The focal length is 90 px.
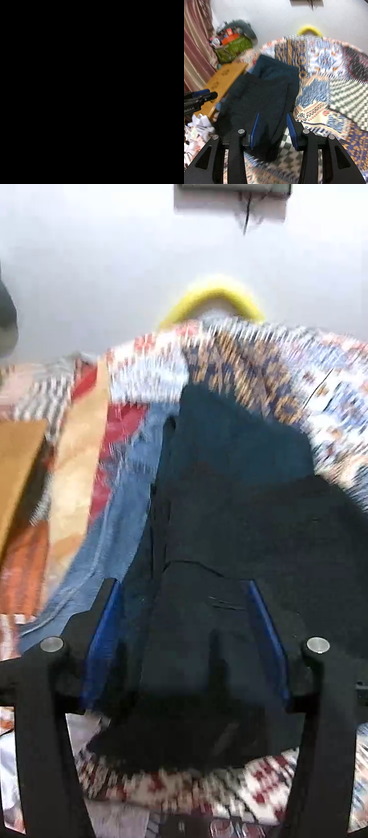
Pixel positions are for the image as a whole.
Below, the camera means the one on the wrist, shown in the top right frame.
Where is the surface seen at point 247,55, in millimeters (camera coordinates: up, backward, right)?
(340, -737, -263)

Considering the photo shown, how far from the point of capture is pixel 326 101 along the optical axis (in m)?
0.18

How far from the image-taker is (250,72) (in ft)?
1.09

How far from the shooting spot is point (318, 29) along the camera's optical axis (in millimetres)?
837

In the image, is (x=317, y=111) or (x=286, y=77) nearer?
(x=317, y=111)

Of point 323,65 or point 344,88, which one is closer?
point 344,88

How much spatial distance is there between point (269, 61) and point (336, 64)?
29.5 centimetres

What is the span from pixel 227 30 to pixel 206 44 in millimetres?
584

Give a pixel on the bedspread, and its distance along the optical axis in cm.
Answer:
[345, 92], 21.1 cm

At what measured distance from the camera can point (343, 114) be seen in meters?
0.16

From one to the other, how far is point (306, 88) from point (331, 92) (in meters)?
0.07

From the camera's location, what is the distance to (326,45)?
0.36 meters

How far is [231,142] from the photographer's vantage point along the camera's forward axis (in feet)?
0.19

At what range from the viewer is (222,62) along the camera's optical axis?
136.9cm

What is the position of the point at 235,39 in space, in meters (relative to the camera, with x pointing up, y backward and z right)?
(0.829, -1.094, -0.616)

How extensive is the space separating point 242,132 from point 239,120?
188mm

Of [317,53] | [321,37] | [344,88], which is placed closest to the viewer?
[344,88]

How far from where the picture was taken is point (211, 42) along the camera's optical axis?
1118mm
